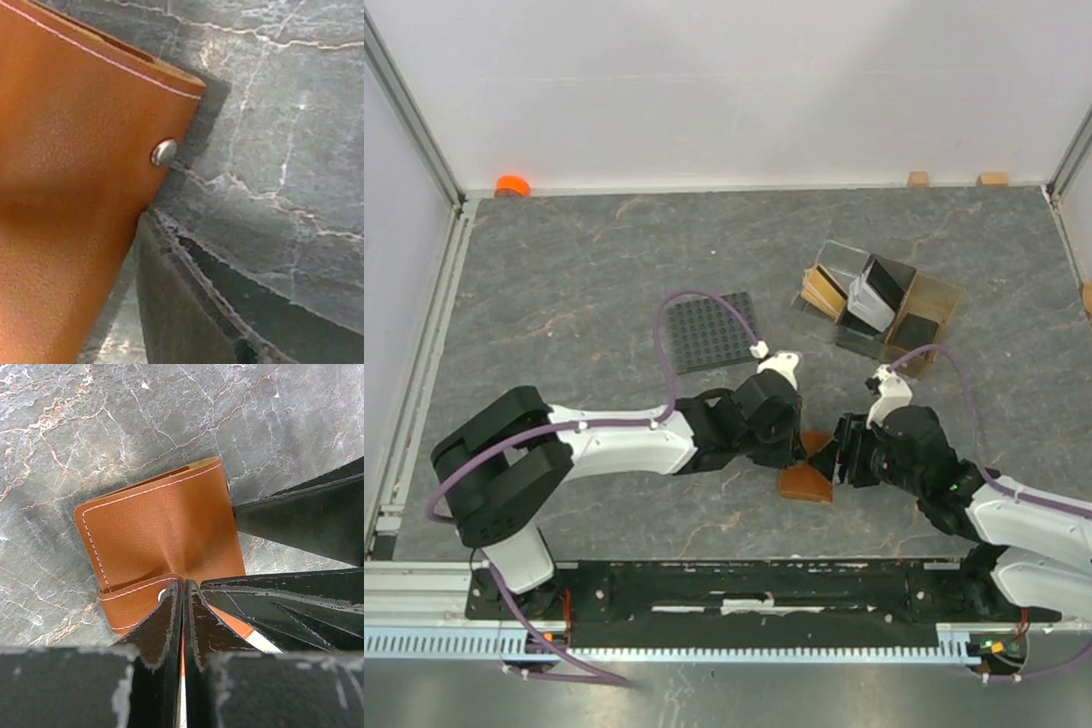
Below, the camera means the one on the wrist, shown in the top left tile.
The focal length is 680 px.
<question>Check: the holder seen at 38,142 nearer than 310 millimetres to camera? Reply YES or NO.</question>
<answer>YES</answer>
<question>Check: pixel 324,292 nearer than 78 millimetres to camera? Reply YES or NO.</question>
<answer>NO</answer>
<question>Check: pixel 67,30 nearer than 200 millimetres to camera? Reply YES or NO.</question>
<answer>YES</answer>
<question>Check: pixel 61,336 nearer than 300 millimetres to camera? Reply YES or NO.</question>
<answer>YES</answer>
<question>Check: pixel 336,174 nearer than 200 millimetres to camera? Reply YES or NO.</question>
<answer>YES</answer>
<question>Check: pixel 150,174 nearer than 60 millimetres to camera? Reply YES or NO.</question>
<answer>NO</answer>
